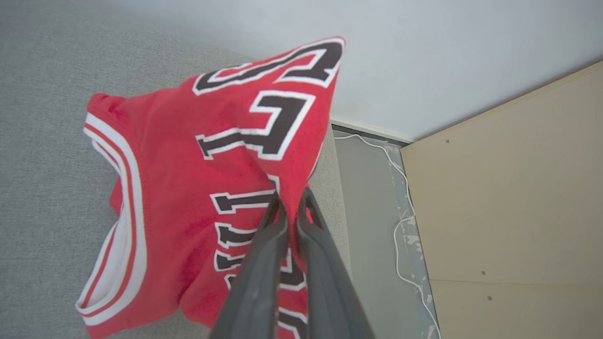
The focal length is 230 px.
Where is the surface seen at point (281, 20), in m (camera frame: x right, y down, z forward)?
(-0.037, -0.282, 0.437)

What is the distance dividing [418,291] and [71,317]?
88.5 centimetres

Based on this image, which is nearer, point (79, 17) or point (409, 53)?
point (79, 17)

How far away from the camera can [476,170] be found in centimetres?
74.5

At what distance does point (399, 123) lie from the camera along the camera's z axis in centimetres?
86.6

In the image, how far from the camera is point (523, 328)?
55.9 cm

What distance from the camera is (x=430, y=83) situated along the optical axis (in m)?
0.656

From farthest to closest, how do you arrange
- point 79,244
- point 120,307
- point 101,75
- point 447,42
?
point 447,42
point 101,75
point 79,244
point 120,307

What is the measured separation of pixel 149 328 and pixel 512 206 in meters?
0.845

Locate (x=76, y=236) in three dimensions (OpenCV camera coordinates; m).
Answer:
(-0.191, 0.058, 0.189)

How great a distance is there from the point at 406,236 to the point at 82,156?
884 mm

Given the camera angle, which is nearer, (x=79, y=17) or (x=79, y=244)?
(x=79, y=244)

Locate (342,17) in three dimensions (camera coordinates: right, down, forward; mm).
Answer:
(81, -292, 444)

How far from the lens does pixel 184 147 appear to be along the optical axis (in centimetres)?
12.0

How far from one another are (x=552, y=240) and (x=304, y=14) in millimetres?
779

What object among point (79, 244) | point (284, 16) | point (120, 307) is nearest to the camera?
point (120, 307)

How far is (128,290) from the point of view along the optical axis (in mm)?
142

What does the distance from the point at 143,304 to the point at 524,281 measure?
841 millimetres

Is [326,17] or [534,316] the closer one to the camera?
[326,17]

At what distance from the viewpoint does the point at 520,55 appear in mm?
577

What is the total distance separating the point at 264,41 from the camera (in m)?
0.481

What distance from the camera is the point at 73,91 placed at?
22.1 centimetres

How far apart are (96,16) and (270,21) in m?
0.273
